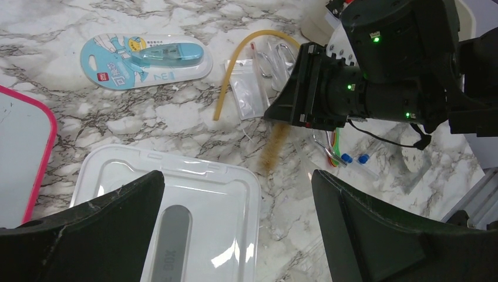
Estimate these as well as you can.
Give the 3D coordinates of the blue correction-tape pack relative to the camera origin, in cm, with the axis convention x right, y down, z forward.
-16.1, -10.8, 33.2
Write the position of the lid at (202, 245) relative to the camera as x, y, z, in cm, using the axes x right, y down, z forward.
-5.7, 11.9, 29.7
